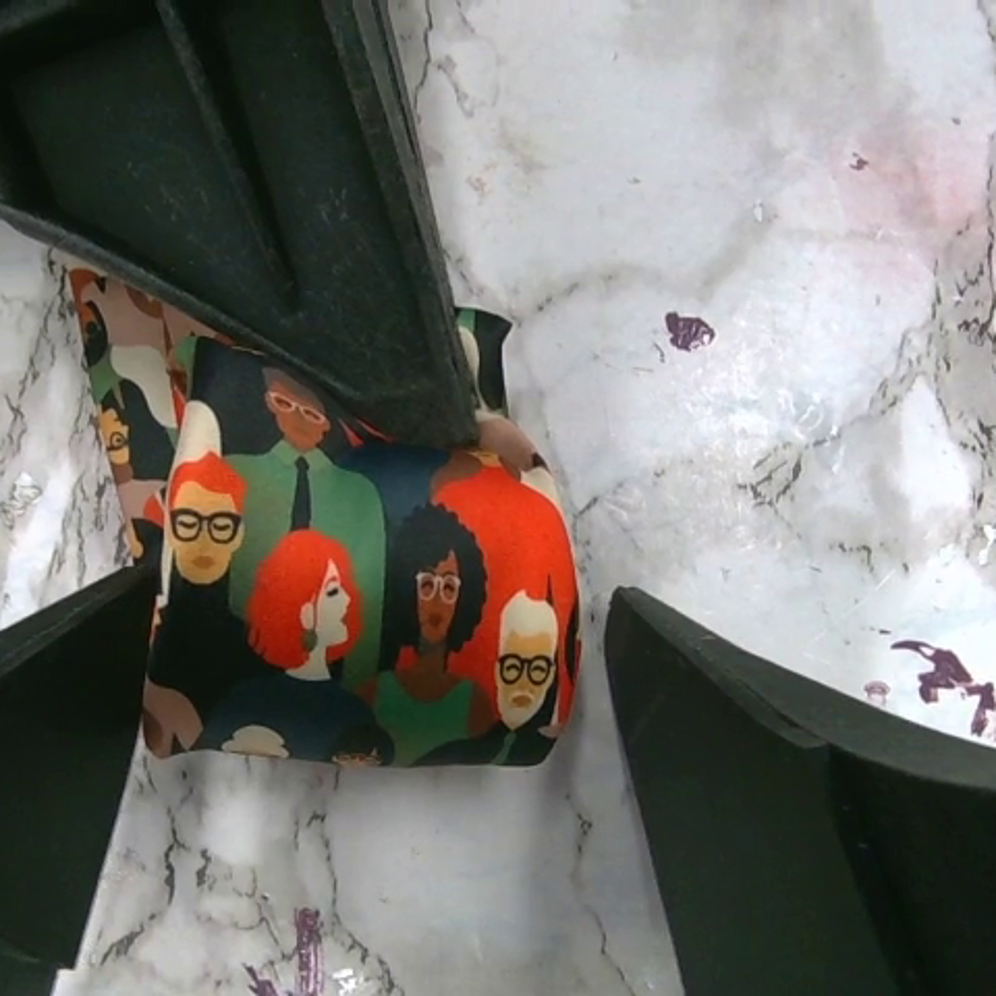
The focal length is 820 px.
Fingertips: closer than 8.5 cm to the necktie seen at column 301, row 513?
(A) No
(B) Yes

B

